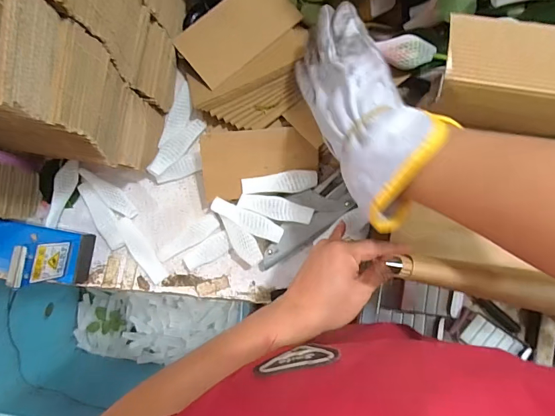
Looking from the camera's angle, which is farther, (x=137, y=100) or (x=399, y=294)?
(x=399, y=294)

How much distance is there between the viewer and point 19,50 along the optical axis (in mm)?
250

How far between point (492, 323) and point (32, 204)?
57.4 centimetres

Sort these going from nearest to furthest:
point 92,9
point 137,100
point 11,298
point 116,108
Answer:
point 92,9
point 116,108
point 137,100
point 11,298

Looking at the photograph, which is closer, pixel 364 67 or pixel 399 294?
pixel 364 67

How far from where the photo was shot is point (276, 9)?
454mm

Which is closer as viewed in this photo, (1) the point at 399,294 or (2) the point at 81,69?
(2) the point at 81,69

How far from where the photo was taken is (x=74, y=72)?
11.79 inches

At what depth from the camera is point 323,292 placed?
1.091 feet

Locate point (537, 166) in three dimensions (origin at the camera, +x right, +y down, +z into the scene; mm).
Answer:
(144, -23, 215)

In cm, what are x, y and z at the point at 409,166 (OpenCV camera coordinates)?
(8.8, -2.8, 26.0)

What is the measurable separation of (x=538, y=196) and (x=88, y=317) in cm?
140.0

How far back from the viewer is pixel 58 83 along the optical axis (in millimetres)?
287

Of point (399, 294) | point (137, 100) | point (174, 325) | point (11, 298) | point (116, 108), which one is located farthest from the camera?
point (174, 325)

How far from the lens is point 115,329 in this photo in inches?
50.77

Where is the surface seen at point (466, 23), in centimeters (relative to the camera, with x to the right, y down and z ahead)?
(13.9, -13.5, 28.4)

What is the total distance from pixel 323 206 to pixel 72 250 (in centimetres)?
30.1

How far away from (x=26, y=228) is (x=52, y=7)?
11.19 inches

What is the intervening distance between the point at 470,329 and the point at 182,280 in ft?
1.148

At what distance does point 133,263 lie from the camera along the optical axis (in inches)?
18.91

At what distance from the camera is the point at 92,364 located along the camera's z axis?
1351 mm

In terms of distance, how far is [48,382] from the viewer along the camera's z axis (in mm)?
1196

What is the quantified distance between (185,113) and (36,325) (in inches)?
39.64
